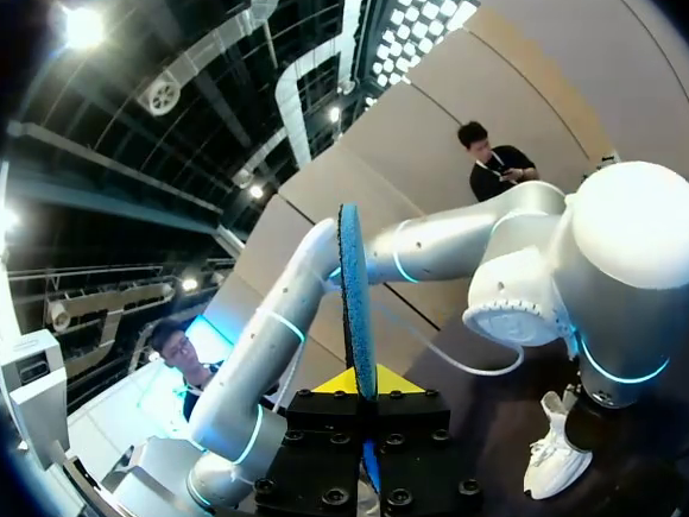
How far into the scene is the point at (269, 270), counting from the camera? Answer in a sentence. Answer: I'd estimate 187 cm.
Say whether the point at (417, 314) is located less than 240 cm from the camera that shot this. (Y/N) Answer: Y.
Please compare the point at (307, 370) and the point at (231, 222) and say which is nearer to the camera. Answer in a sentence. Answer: It's the point at (307, 370).
